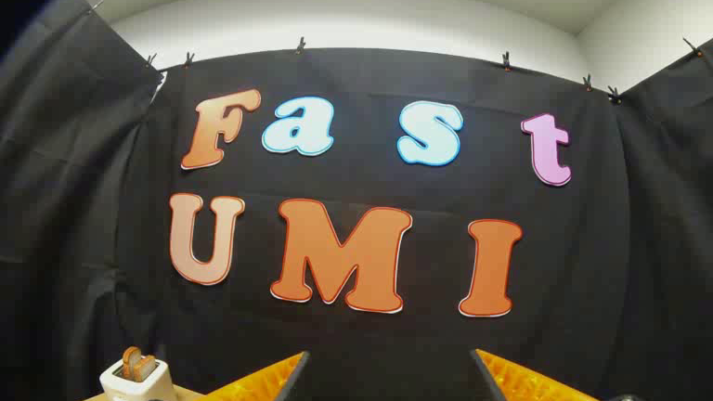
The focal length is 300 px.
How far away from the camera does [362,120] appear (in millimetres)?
897

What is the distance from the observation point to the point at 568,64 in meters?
1.322

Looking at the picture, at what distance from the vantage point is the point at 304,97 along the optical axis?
954mm

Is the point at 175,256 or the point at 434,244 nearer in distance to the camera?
the point at 434,244

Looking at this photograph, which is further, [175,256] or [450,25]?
[450,25]

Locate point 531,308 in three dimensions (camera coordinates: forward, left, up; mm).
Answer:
(694, -482, -339)

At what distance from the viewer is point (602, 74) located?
1.268 m

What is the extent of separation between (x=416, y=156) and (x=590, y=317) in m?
0.789

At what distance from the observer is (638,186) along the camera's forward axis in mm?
718

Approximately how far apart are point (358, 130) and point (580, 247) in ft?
2.568

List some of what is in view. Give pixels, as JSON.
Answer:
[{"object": "dark cloth wall", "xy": [674, 255]}]

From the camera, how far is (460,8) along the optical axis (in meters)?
1.428

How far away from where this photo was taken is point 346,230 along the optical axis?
0.793m

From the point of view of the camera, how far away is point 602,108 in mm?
848

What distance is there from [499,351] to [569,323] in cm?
24.4

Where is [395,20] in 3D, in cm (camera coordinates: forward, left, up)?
(137.9, -17.1, 113.4)

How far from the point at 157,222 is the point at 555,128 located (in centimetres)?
139.7
